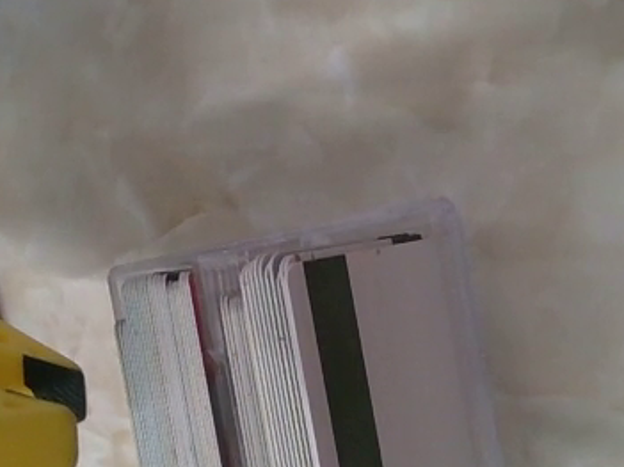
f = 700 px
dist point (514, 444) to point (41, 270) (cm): 17.6
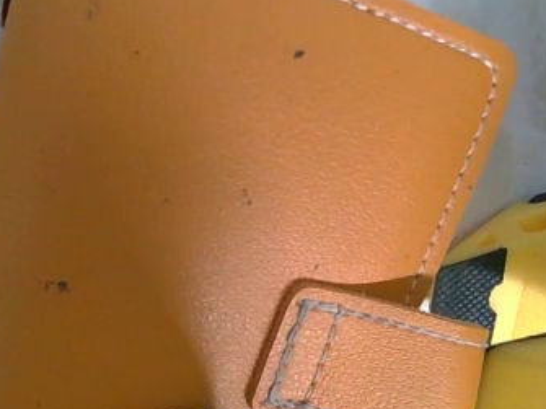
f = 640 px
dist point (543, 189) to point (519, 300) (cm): 4.2
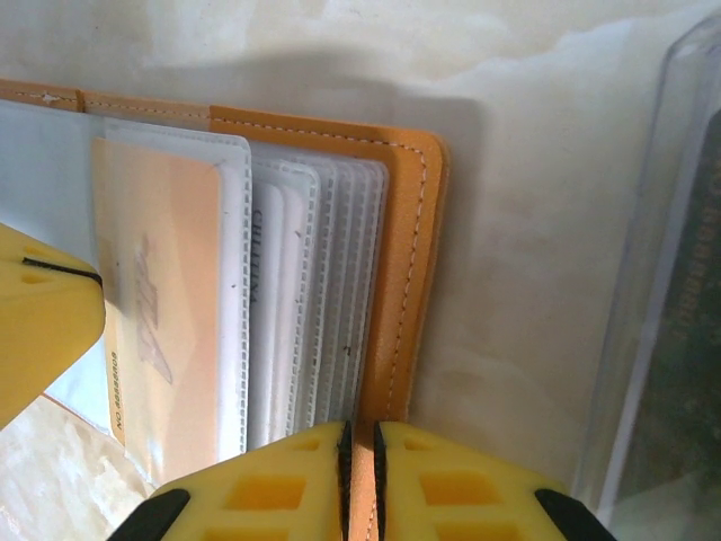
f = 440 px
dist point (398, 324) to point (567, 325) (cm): 3.2
